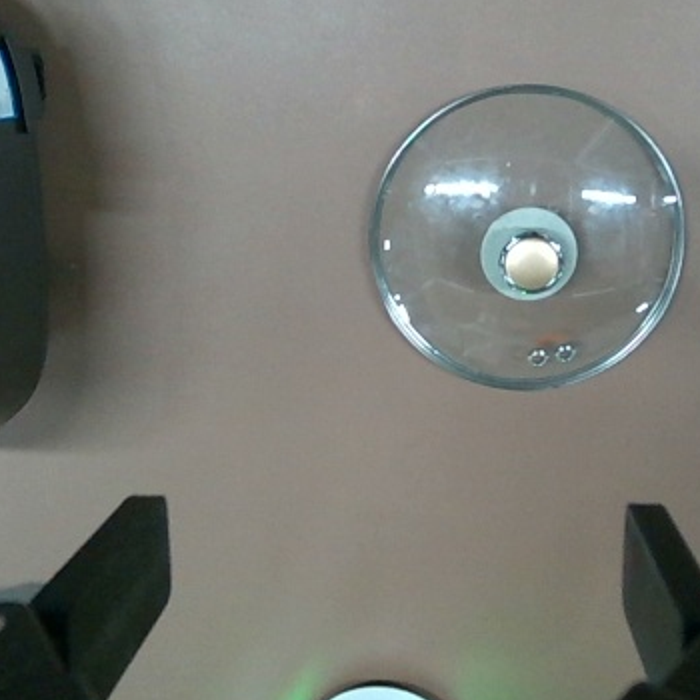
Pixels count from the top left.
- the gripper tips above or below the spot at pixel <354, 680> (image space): above
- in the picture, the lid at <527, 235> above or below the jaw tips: above
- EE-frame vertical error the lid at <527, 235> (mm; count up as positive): 40
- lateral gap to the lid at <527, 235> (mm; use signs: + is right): 67
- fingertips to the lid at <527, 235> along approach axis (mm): 398
